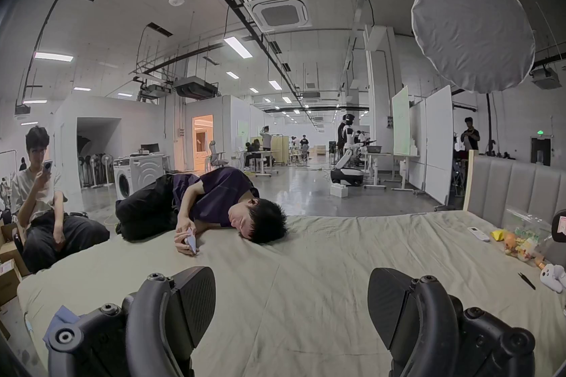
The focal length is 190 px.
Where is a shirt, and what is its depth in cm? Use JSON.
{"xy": [226, 184], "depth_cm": 86.5}
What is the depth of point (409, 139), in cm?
333.4
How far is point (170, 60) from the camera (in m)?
4.26
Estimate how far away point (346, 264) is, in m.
0.56
